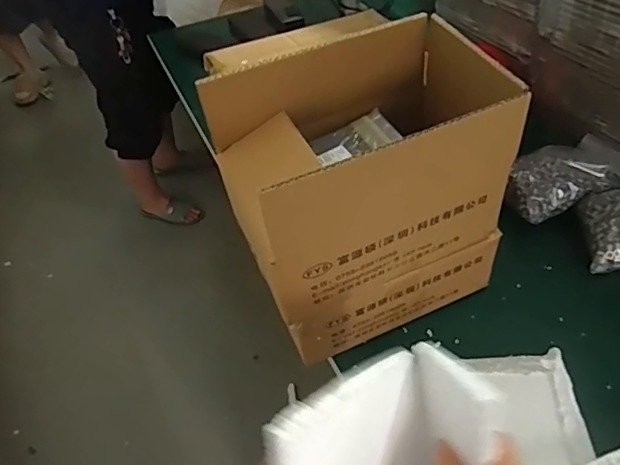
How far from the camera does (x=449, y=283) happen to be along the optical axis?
0.632m

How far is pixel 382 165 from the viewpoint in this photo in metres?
0.432

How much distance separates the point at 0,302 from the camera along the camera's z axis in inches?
70.87

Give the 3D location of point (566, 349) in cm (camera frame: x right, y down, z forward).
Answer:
(30.8, 14.0, 60.4)

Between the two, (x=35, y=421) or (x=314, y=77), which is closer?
(x=314, y=77)

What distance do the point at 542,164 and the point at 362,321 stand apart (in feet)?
1.260

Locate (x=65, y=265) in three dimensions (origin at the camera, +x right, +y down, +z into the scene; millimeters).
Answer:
(-850, 116, 1894)

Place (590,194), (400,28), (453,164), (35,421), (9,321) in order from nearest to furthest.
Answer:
(453,164) → (400,28) → (590,194) → (35,421) → (9,321)

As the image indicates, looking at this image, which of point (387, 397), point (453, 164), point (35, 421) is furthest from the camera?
point (35, 421)

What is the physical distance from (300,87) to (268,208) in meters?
0.204

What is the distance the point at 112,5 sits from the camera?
1.527 m

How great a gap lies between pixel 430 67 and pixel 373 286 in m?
0.272

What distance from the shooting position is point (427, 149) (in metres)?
0.439

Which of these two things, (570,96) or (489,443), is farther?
(570,96)

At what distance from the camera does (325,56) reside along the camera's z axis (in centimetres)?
55.7

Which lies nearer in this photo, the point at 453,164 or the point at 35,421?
the point at 453,164

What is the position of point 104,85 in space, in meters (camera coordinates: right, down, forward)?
(-0.631, -0.453, 1.669)

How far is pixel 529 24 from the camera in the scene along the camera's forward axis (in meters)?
0.909

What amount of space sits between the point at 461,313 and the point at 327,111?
306mm

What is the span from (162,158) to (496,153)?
6.003ft

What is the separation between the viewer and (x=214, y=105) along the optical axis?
1.770ft

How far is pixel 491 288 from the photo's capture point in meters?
0.683

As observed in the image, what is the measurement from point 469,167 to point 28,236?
72.17 inches
